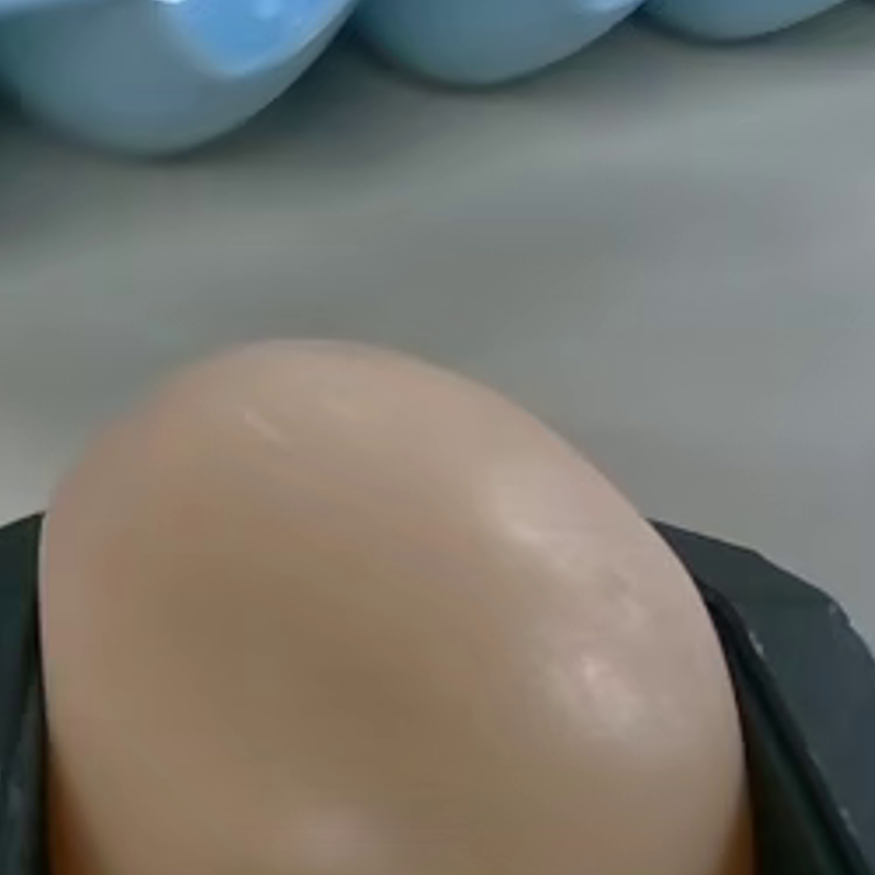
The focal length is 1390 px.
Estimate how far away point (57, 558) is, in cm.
7.5
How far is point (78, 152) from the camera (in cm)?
17.2
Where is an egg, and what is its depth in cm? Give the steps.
Location: (397, 747)
Endpoints: (55, 789), (739, 747)
Size in pixels = sqrt((739 - 55)**2 + (789 - 747)**2) = 685 px
Actual size ~ 3.4 cm
Distance = focal length * actual size / size in pixels = 1390 * 3.4 / 685 = 6.9 cm
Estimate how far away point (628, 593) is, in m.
0.072
